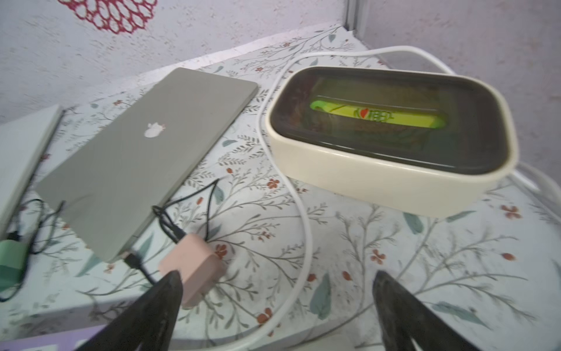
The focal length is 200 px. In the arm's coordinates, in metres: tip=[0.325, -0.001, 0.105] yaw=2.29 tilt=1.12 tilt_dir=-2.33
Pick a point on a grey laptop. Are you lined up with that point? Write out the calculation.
Grey laptop: pixel (136, 152)
Going straight down, the gripper lands at: (298, 305)
Offset right in the picture ~ -0.229 m
Offset up in the picture ~ 0.179 m
Picture right, in the arm's axes = (cos(yaw), sin(yaw)) = (cos(2.29), sin(2.29)) = (-0.659, 0.752)
Picture up, in the arm's axes = (-sin(yaw), cos(yaw)) = (-0.752, -0.659)
Move = offset right * picture right + offset up * picture up = -0.229 * (-0.659, 0.752) + 0.179 * (-0.752, -0.659) = (0.016, -0.290) m
Target = tip + move = (0.325, -0.001) + (0.016, -0.290) = (0.341, -0.291) m
Length of the move = sqrt(0.016**2 + (-0.290)**2) = 0.290 m
Lined up (within 0.02 m)? 0.290 >= 0.02, so no
